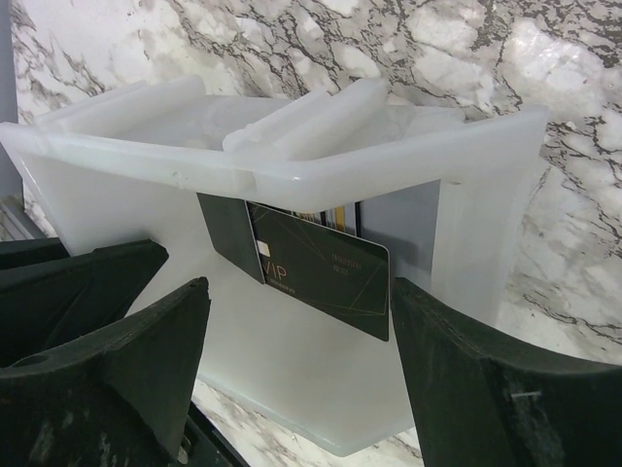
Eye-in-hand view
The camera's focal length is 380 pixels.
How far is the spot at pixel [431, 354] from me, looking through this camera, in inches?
Approximately 3.8 in.

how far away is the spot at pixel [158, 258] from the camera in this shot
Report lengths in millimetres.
It's about 193 mm away.

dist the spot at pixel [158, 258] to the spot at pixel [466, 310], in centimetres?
Around 14.6 cm.

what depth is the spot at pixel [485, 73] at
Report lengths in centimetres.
I'd say 14.1 cm.

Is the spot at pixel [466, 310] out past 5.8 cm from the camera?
Yep.

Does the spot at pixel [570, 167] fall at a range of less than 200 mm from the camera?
Yep.

